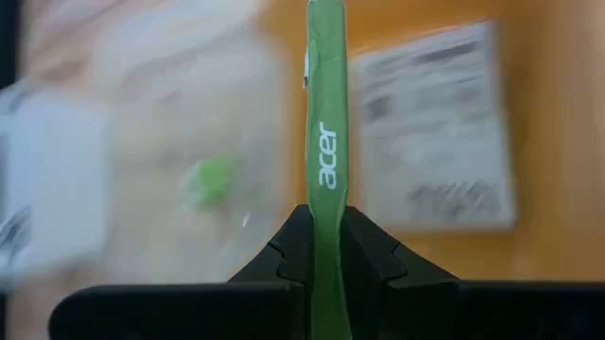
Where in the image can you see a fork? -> No fork in view, so I can't say.
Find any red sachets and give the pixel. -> I can't see the red sachets here.
Locate a packet with one point. -> <325, 142>
